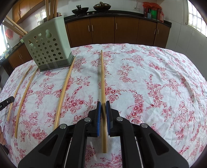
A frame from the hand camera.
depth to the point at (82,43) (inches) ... 47.8
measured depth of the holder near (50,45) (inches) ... 6.0
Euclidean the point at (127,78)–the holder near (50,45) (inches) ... 8.1
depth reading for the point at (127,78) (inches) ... 6.7
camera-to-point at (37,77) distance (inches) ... 7.5
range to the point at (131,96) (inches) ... 5.4
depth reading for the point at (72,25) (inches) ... 37.1
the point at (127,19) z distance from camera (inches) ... 35.3
